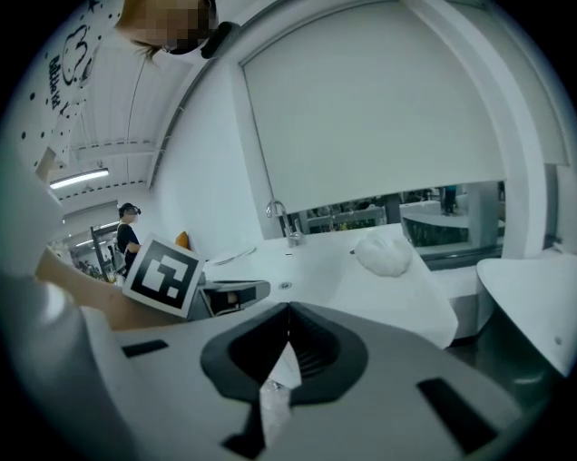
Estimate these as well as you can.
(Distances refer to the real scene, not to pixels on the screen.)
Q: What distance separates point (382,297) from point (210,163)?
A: about 4.6 ft
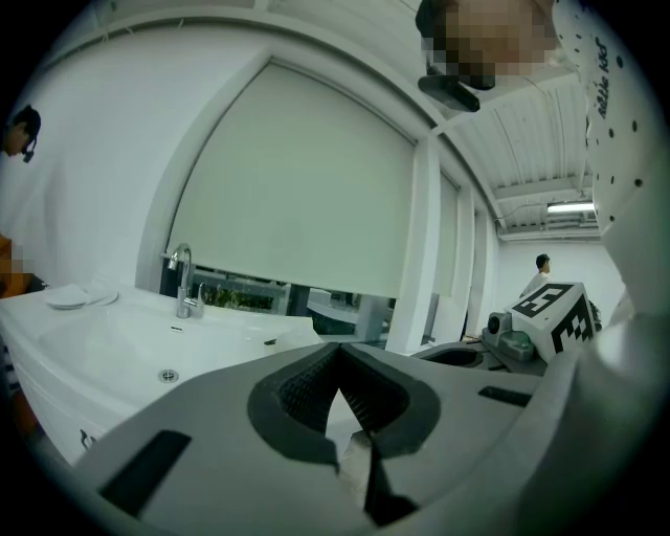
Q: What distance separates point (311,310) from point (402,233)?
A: about 3.9 ft
